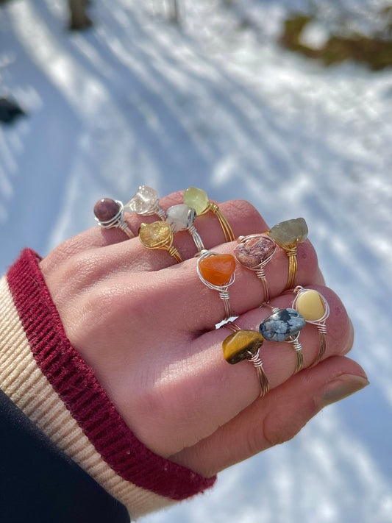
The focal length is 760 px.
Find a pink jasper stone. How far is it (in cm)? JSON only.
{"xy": [254, 251], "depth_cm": 23.6}
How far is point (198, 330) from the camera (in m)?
0.23
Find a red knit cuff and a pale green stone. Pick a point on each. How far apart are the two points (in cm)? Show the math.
Red knit cuff: pixel (90, 390), depth ~ 21.7 cm
Pale green stone: pixel (290, 232), depth ~ 24.0 cm
Gap in the image plane ~ 7.6 cm
Depth gap = 24.0 - 21.7 = 2.3 cm
Straight-line distance = sqrt(gap in the image plane**2 + depth gap**2) = sqrt(7.6**2 + 2.3**2) = 7.9 cm
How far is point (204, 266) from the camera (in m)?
0.23
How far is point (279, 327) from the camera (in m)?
0.22
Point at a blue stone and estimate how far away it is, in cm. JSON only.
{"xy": [282, 325], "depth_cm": 22.1}
